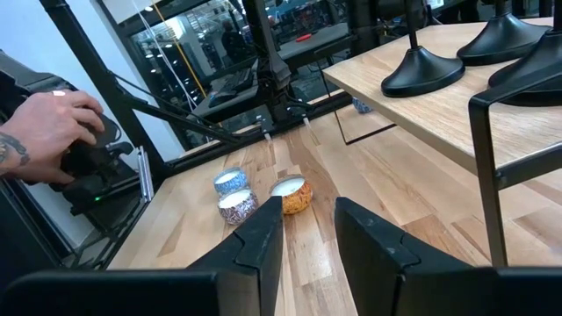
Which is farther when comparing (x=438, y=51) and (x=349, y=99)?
(x=349, y=99)

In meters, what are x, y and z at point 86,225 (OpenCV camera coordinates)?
(-2.160, 0.707, 3.027)

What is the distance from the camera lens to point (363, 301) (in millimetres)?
78

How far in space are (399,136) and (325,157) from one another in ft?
0.449

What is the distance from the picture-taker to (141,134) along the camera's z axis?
2.410 ft

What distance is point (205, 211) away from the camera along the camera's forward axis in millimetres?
528

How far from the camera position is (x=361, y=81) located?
342 mm

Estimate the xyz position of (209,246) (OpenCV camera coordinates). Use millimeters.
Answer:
(-116, 130, 424)

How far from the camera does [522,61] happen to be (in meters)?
0.177

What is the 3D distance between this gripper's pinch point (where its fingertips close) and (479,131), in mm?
82

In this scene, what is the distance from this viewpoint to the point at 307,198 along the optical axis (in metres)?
0.410

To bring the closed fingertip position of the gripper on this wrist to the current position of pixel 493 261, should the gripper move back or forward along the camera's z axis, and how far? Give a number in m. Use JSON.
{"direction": "forward", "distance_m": 0.047}

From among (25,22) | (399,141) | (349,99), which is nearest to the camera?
(399,141)

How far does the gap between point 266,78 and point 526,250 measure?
0.589 m

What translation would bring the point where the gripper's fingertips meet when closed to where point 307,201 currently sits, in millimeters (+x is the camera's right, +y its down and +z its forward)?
(19, 42, 301)

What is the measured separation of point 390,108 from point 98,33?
3.559m

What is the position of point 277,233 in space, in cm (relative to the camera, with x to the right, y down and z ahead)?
(-0.3, 2.1, 8.1)

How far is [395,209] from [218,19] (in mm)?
3573

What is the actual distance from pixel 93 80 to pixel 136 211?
318mm

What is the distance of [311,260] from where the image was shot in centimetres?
32.5

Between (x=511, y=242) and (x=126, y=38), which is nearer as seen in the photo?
(x=511, y=242)

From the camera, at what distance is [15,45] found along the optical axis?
97.04 inches

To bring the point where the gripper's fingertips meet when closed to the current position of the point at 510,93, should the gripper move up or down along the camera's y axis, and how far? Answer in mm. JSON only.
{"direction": "up", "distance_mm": 45}

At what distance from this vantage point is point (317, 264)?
315mm

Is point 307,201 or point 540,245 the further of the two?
point 307,201

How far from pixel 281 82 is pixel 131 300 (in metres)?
0.693

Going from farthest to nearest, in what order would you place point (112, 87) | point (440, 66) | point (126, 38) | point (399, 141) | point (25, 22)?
point (126, 38)
point (25, 22)
point (112, 87)
point (399, 141)
point (440, 66)
